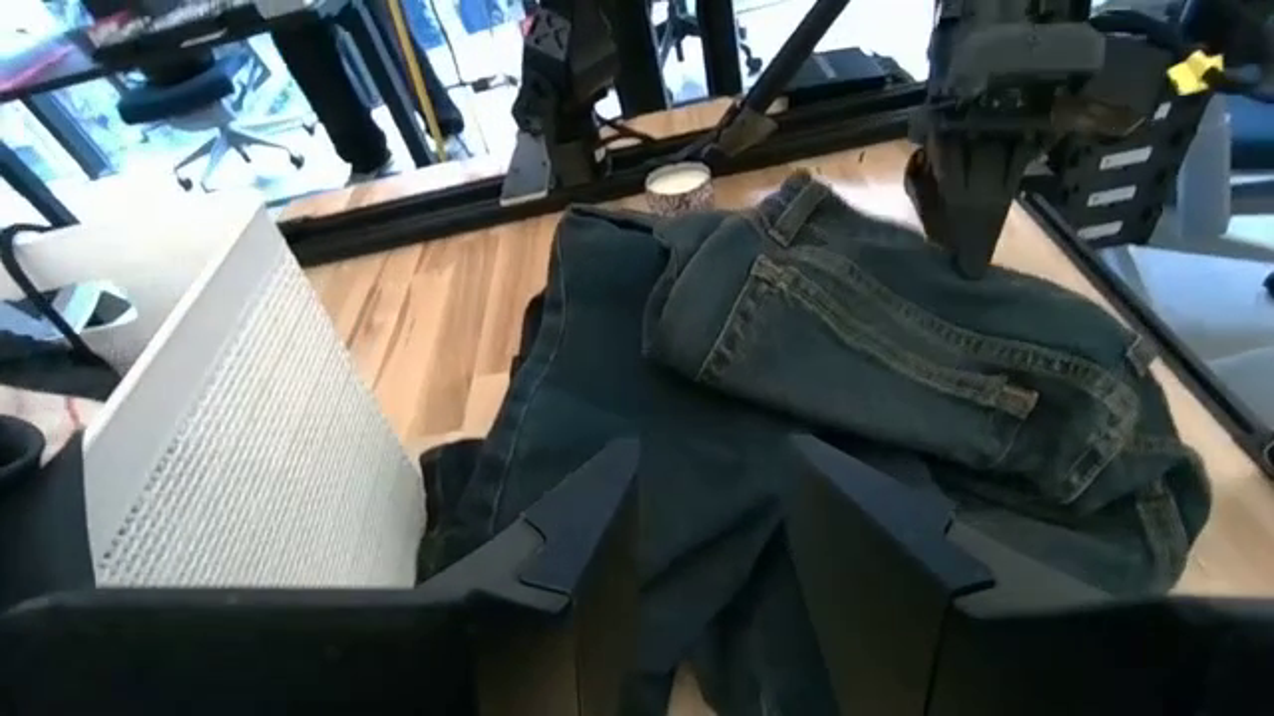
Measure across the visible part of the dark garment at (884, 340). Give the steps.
Physical size: about 28.3 cm
Edge pixels: (661, 229), (1207, 502)
Size in the image = sqrt((1207 - 661)^2 + (502 - 229)^2) = 610 px
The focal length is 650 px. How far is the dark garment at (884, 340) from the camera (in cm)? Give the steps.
Depth = focal length * physical size / size in the image = 650 * 28.3 / 610 = 30.2 cm
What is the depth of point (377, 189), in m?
0.791
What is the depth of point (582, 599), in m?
0.064
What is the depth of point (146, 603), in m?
0.037
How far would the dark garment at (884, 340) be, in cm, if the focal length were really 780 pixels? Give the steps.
Depth = focal length * physical size / size in the image = 780 * 28.3 / 610 = 36.2 cm
